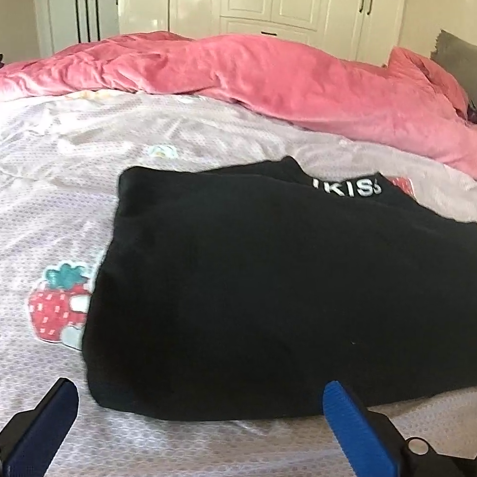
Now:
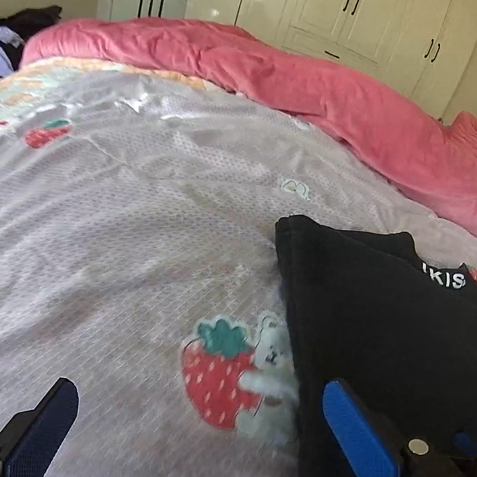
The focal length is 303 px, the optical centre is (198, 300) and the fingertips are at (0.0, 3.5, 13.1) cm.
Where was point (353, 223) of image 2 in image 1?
[223, 163]
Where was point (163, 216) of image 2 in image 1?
[32, 204]
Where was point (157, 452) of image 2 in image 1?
out of view
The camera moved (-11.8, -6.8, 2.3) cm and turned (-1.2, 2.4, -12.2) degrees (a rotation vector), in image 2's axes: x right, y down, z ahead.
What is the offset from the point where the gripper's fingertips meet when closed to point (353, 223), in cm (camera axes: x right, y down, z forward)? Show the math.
Match in image 1: (223, 163)
Lens distortion: too large to triangulate
Depth by eye ≈ 28.5 cm
Right of the camera ≈ 16.4 cm
Down from the camera ≈ -8.2 cm
From the fingertips = (right, down, depth) - fingertips = (16.4, -8.2, 28.5) - (0.0, 3.5, 13.1) = (16.4, -11.7, 15.4) cm
Is that point where the fingertips would close? no
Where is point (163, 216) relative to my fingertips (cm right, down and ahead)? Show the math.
Match in image 1: (32, 204)
Lens distortion: too large to triangulate
Depth by eye ≈ 21.8 cm
Right of the camera ≈ -2.7 cm
Down from the camera ≈ -6.2 cm
From the fingertips = (right, down, depth) - fingertips = (-2.7, -6.2, 21.8) - (0.0, 3.5, 13.1) = (-2.7, -9.7, 8.7) cm
Is that point where the fingertips would close? no
